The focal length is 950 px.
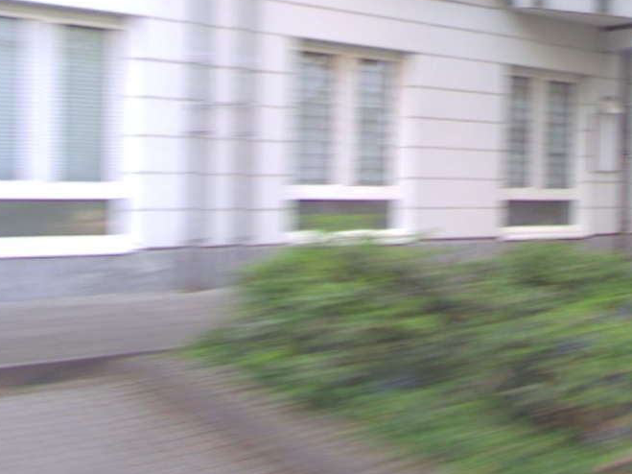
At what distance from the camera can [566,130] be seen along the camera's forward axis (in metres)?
11.7

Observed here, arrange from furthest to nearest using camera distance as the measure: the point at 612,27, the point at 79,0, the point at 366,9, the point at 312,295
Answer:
the point at 612,27
the point at 366,9
the point at 79,0
the point at 312,295

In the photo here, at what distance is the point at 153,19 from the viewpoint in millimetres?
8614

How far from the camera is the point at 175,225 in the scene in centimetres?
887

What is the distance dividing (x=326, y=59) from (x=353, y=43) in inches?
13.7

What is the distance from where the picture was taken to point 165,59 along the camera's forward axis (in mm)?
8706

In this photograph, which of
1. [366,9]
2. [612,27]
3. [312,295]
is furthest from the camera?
[612,27]

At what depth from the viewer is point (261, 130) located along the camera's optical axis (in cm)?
924

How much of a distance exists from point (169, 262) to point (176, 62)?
5.66ft

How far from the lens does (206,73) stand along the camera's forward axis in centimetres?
892

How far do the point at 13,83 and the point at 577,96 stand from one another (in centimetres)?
670

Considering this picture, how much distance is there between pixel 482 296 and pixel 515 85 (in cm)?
537

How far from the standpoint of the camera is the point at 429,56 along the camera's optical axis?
33.5 ft

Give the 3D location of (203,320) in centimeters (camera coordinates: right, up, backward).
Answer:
(-79, -58, -718)

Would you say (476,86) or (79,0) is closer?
(79,0)

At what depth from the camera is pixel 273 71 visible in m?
9.27

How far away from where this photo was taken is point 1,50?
27.1 ft

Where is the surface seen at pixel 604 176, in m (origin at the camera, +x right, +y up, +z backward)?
(3.68, 0.74, -11.75)

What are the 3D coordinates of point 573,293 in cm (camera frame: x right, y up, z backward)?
(156, -33, -566)

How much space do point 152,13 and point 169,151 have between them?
117cm

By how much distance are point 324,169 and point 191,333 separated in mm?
3614

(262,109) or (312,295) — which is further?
(262,109)

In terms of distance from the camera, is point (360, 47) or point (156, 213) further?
point (360, 47)
